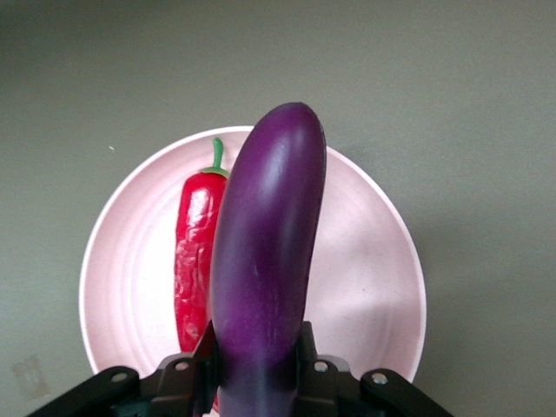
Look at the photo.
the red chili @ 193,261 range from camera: 19.0 cm
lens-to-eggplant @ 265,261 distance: 11.4 cm
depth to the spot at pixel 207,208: 18.5 cm
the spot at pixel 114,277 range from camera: 21.0 cm
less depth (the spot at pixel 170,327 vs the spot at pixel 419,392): The spot at pixel 419,392
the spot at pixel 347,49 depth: 20.6 cm
